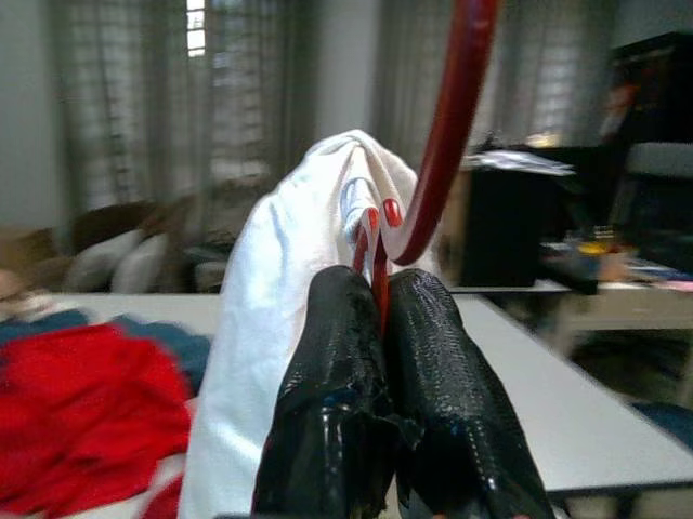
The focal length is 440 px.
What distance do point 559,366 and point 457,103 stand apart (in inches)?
35.13

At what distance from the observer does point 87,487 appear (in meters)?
0.471

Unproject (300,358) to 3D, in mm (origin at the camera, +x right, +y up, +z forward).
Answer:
(-7, -16, 66)

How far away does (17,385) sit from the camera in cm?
51.2

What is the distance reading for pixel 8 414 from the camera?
48.0cm

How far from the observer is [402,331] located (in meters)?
0.072

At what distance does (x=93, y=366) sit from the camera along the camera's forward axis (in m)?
0.579

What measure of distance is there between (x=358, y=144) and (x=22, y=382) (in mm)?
560

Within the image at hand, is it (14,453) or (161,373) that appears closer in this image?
(14,453)

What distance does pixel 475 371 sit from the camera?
0.063 meters

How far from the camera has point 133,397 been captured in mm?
580

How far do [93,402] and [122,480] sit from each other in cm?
10.9

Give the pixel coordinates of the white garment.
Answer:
(271, 325)

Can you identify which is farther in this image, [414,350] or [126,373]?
[126,373]

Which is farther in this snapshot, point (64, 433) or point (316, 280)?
point (64, 433)

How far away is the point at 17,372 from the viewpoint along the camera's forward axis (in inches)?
20.73

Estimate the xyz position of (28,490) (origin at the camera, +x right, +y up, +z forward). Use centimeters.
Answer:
(-33.3, -24.8, 45.5)

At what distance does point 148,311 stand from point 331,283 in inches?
39.44
